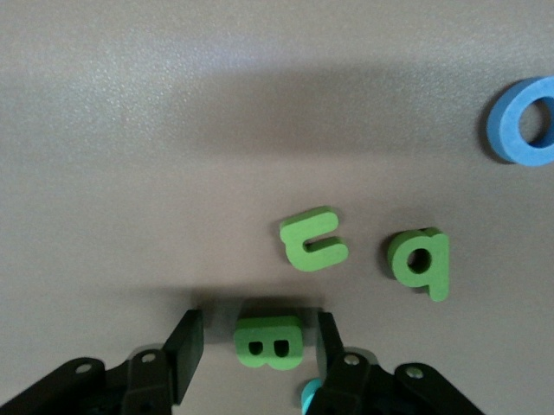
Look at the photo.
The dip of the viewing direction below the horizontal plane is 73°.
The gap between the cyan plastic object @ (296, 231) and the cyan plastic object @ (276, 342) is 26 millimeters.
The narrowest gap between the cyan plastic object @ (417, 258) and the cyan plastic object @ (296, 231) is 18 millimeters.
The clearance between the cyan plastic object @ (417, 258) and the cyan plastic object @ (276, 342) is 46 millimeters.
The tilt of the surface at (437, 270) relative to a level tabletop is 2°.
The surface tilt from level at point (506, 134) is 1°.
